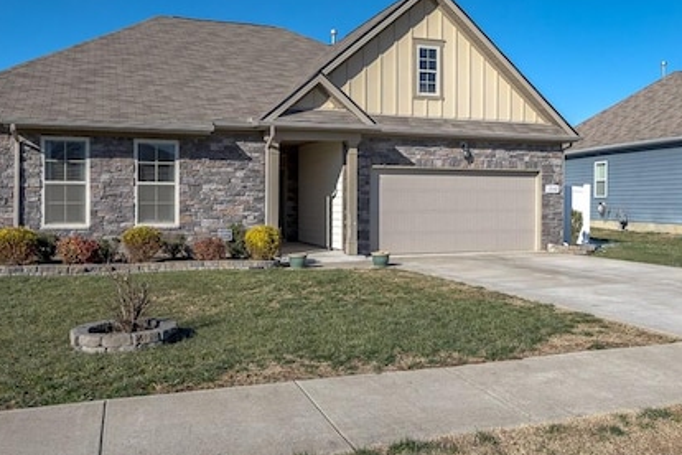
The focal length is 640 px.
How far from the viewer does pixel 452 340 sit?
7080 millimetres

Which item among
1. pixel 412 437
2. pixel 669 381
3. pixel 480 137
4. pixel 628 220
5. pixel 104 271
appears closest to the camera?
pixel 412 437

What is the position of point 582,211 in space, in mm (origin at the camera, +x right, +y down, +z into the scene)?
(6918, -464, 18374)

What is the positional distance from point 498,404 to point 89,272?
9.50 meters

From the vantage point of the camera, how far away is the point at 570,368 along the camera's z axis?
6070 mm

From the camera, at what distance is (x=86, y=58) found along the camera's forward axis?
16092mm

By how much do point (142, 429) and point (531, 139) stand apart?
46.5 feet

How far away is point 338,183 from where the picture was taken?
51.4 ft

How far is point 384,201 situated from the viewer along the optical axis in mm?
15725

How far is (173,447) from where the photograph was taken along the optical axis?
422 centimetres

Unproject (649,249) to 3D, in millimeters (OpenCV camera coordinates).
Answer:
(8567, 601, 17854)

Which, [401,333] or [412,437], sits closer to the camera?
[412,437]

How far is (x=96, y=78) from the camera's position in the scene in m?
15.1

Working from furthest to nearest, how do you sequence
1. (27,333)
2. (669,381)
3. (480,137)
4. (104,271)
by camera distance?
(480,137), (104,271), (27,333), (669,381)

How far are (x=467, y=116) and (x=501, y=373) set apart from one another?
457 inches

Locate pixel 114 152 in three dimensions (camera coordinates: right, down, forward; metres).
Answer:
(-4.99, -1.66, 13.89)

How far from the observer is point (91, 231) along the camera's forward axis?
13.8 m

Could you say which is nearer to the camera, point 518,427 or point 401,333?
point 518,427

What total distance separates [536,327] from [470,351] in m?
1.50

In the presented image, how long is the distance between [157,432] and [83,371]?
1.73 meters

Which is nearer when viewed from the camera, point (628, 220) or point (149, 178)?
point (149, 178)

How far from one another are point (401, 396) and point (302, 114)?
9986 mm

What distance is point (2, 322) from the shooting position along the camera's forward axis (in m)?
7.87
